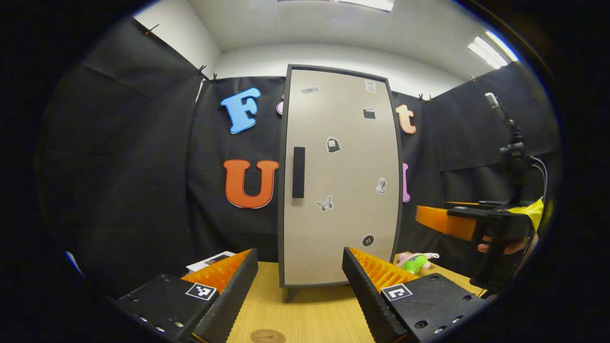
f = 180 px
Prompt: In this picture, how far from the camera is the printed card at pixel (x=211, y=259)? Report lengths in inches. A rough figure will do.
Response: Estimated at 22 inches.

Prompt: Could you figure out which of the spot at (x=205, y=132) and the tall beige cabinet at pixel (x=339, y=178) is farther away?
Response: The farther one is the spot at (x=205, y=132).

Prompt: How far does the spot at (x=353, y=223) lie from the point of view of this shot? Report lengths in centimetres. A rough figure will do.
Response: Around 45 centimetres.

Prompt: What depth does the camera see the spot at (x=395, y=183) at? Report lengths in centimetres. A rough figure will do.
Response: It's about 47 centimetres away.

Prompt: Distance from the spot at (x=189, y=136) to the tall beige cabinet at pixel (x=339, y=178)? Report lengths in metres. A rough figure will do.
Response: Around 0.95 metres.

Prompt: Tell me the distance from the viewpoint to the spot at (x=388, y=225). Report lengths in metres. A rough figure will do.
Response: 0.46 metres or so.

